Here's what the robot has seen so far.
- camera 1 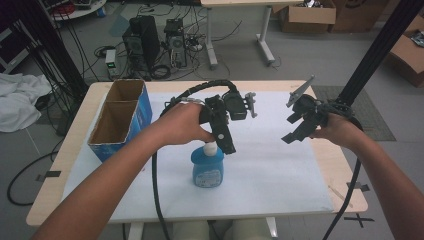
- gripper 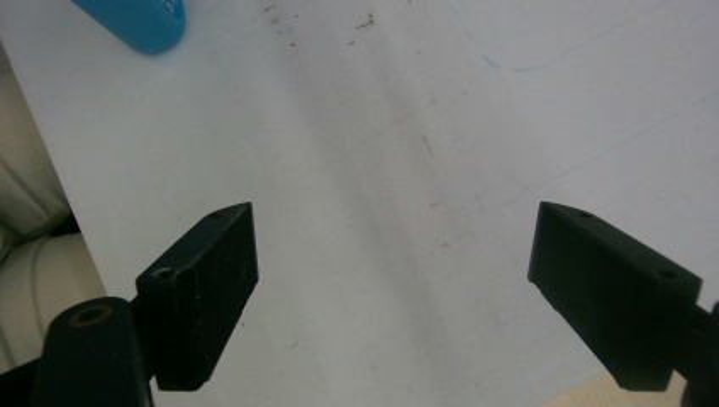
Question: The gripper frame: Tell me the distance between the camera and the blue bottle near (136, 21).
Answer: 22.1 centimeters

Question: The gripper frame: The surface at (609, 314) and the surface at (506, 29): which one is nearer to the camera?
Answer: the surface at (609, 314)

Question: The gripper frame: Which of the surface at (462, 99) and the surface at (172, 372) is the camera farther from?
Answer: the surface at (462, 99)

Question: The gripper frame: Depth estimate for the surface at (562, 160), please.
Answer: 24.3 centimeters

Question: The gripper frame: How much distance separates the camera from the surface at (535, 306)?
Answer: 23.5 centimeters

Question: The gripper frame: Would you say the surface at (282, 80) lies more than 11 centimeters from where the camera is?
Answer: yes

